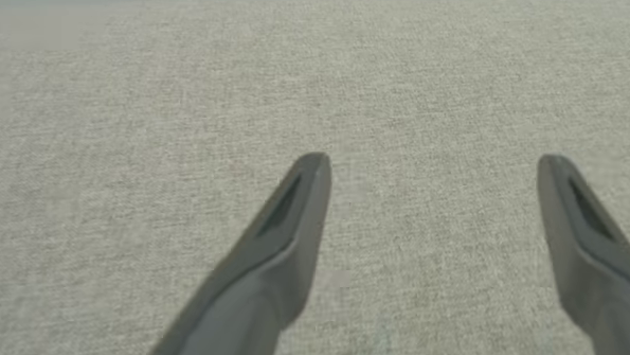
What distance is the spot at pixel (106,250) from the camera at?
17.8 cm

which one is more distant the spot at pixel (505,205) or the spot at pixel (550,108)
the spot at pixel (550,108)

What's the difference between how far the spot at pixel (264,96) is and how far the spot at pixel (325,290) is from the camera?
7.4 cm

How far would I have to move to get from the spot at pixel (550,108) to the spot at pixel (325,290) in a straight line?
12.8 cm

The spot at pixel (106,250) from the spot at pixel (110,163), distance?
4.2 cm

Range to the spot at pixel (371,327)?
14.8 cm

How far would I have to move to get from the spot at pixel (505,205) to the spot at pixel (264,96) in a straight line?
11.5 cm

